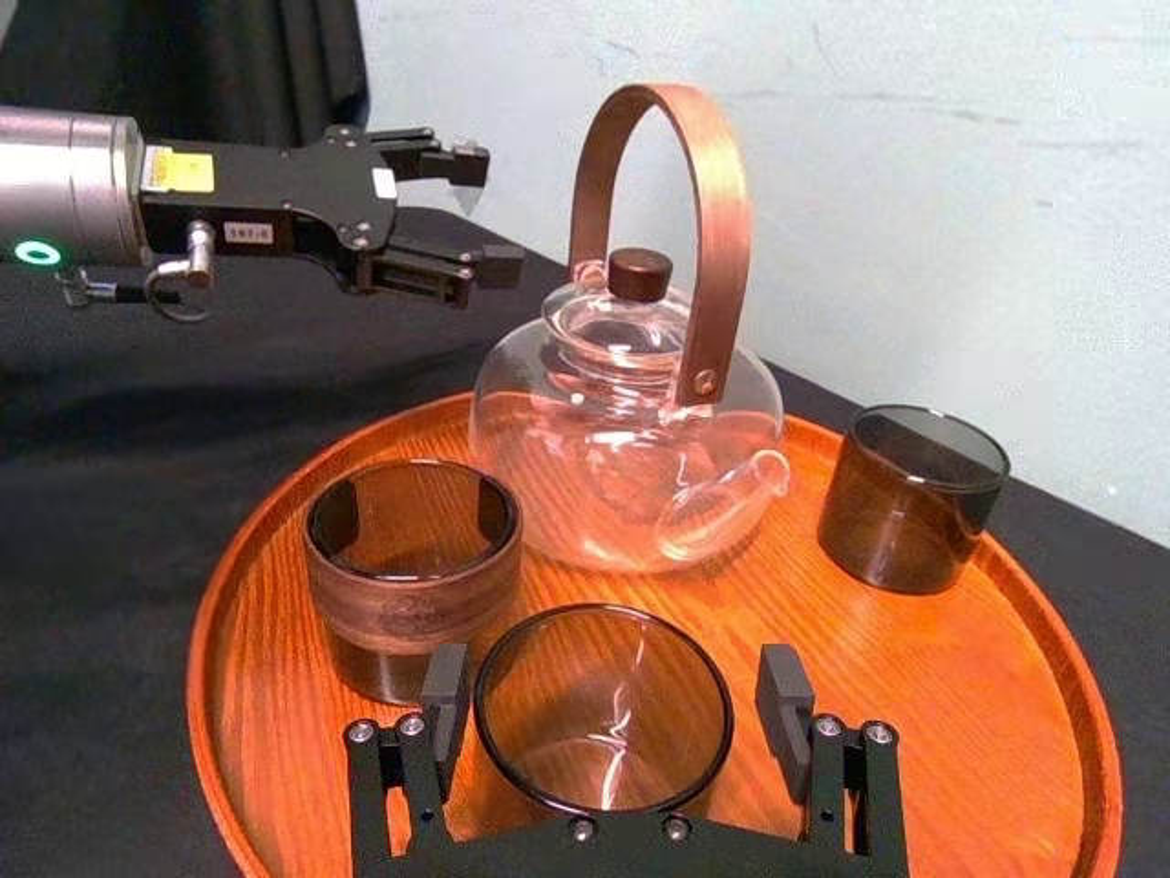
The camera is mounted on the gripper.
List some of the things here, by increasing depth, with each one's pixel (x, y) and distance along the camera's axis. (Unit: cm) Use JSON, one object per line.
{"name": "orange wooden tray", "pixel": [1010, 758], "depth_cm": 24.3}
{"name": "clear glass teapot", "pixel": [627, 423], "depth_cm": 27.8}
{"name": "brown glass cup", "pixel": [410, 558], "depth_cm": 28.3}
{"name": "brown glass cup", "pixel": [913, 491], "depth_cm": 29.0}

